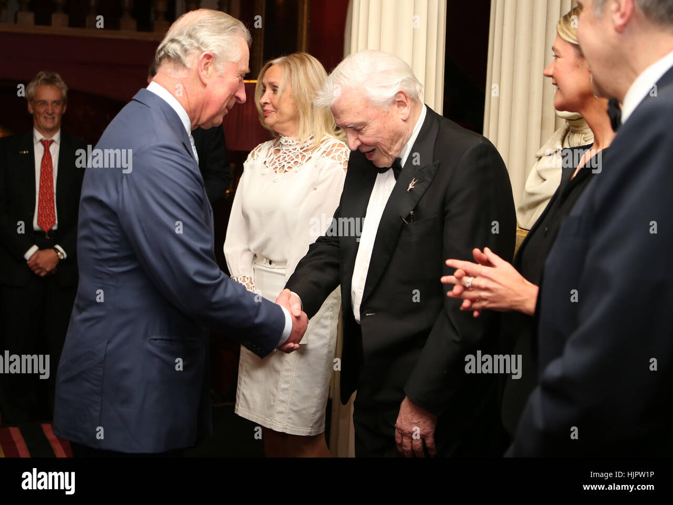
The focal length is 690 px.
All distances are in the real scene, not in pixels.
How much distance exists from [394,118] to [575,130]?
749mm

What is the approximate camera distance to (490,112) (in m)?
3.20

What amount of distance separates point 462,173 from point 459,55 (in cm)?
458

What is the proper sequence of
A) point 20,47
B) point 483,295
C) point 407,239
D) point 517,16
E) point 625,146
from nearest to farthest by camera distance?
point 625,146, point 483,295, point 407,239, point 517,16, point 20,47

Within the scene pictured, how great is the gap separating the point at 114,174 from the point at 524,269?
3.72 ft

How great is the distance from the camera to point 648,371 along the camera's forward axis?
105 cm

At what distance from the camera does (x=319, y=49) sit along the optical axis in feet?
20.5

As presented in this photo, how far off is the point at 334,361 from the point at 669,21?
223 centimetres

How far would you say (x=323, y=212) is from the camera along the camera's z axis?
2.86 meters

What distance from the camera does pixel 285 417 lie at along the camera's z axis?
2.88 metres

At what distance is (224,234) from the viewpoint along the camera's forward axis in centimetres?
613

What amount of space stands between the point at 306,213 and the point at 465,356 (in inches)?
42.2

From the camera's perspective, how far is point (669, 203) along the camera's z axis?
1022mm

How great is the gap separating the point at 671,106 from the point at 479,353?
1.18 m

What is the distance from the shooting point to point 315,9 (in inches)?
247

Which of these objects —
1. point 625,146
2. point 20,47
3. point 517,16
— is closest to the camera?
point 625,146

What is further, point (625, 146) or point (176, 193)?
point (176, 193)

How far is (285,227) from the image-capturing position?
2883 mm

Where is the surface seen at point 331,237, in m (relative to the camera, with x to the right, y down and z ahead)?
(-0.02, -0.06, 2.60)

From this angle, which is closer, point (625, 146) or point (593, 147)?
point (625, 146)

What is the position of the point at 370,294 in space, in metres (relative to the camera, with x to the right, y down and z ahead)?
(0.11, 0.13, 2.19)

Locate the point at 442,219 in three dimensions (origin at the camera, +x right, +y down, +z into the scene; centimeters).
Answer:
(32, -10, 209)

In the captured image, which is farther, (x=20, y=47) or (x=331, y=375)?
(x=20, y=47)
